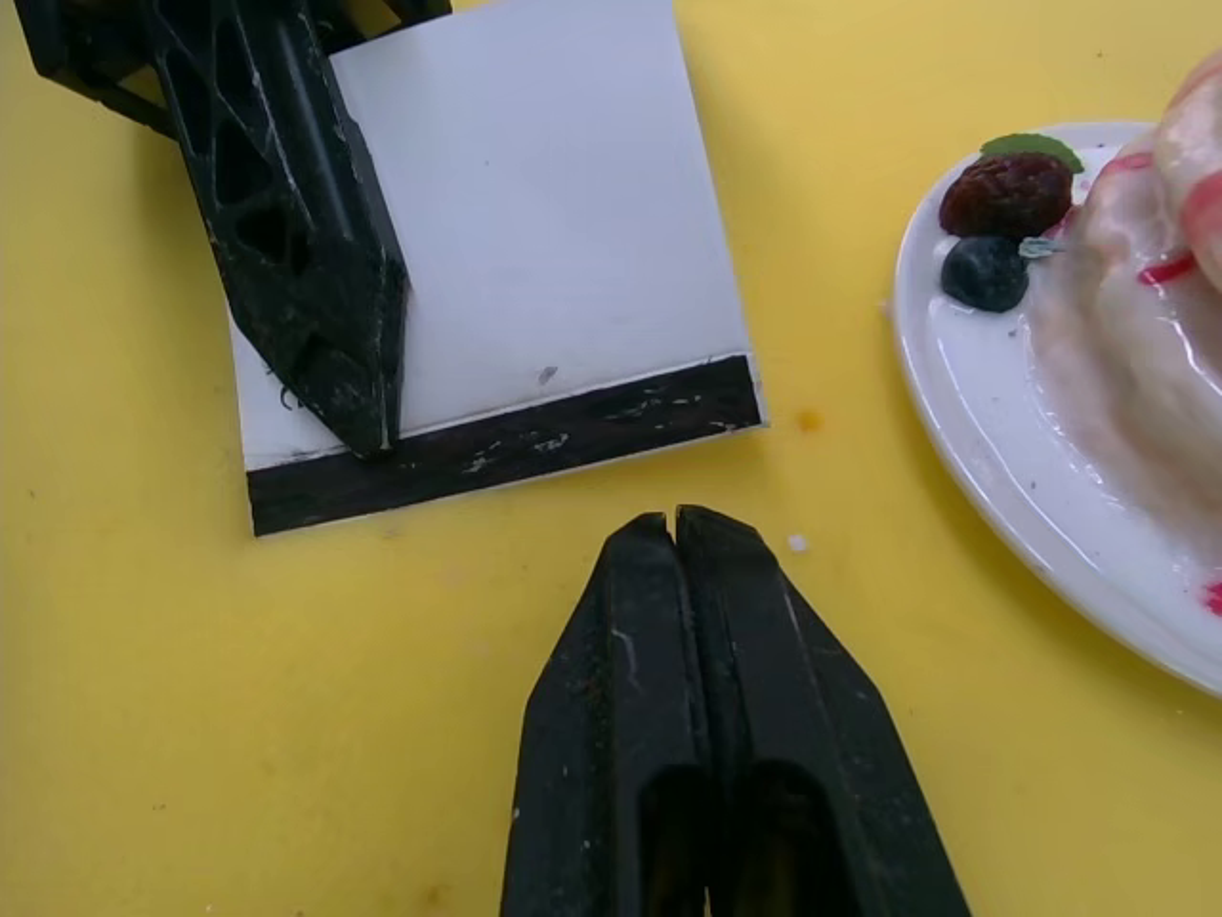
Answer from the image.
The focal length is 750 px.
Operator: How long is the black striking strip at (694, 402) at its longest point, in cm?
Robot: Tip to tip, the black striking strip at (694, 402) measures about 7.8 cm.
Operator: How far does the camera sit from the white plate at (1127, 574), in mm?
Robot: From the viewpoint of this photo, the white plate at (1127, 574) is 114 mm away.
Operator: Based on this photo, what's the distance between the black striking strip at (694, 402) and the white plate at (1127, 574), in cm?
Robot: From the black striking strip at (694, 402) to the white plate at (1127, 574) it is 7.1 cm.
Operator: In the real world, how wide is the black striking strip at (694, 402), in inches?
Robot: The estimated width of the black striking strip at (694, 402) is 0.4 in.
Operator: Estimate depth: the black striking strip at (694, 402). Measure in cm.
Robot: Relative to the camera, the black striking strip at (694, 402) sits at a depth of 11.5 cm.
